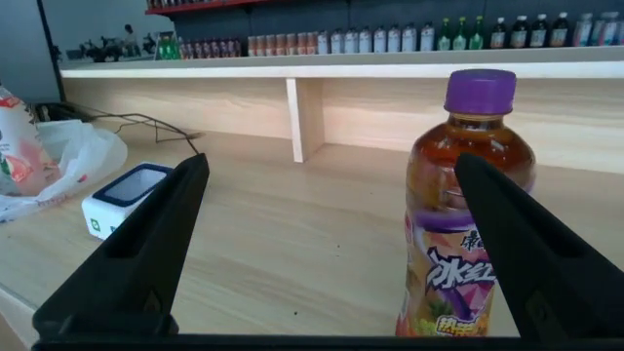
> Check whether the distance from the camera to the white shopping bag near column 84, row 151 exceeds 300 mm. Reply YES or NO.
YES
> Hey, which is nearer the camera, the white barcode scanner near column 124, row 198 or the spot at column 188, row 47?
the white barcode scanner near column 124, row 198
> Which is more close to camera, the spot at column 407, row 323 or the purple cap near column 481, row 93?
the purple cap near column 481, row 93
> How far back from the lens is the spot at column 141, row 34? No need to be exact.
about 3871 mm
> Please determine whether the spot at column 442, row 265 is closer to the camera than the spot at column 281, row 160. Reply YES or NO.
YES
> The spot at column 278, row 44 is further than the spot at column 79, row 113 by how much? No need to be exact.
about 1085 mm
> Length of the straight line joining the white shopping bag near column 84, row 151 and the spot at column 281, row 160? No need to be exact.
about 362 mm
